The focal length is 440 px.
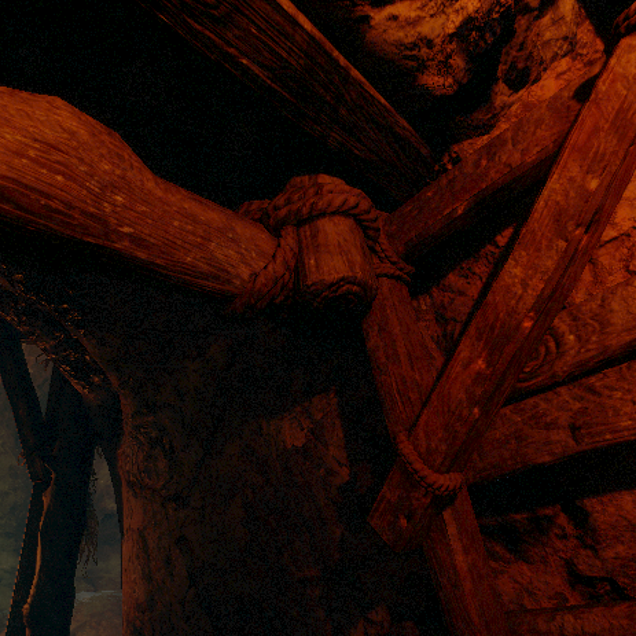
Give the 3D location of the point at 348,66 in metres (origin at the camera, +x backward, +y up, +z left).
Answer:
(-1.57, 0.82, -0.11)

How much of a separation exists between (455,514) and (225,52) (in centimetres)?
170

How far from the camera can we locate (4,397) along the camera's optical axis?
27.2 ft

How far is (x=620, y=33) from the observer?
1307mm

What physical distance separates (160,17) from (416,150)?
101 cm

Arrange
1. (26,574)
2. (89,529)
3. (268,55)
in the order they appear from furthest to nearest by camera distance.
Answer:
(89,529) > (26,574) > (268,55)

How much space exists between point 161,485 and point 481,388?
321cm

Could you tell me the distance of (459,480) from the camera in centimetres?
140

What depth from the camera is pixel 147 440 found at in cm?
392

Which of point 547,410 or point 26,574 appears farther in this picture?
point 26,574

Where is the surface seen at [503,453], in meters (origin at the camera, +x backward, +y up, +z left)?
(-1.57, -0.52, -0.71)

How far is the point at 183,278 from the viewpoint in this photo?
1.59 meters

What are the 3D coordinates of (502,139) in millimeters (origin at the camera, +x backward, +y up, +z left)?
(-1701, 670, -709)

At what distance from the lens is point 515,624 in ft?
4.54

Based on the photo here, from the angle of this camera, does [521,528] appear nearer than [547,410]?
No

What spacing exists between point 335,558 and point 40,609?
3.62 m

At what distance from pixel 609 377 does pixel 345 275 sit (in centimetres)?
100

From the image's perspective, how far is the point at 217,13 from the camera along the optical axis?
1.38 metres

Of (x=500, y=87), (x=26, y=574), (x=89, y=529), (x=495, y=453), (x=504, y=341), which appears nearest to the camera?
(x=504, y=341)

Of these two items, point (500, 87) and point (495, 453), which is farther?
point (500, 87)

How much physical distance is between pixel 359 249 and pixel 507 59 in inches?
34.8

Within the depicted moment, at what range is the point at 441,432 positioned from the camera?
1410 millimetres

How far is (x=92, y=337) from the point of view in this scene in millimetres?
3859
